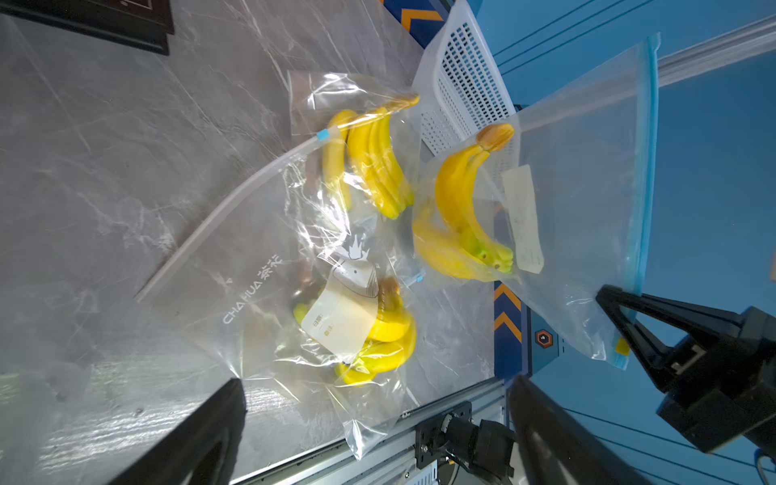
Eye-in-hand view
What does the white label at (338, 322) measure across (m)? 0.070
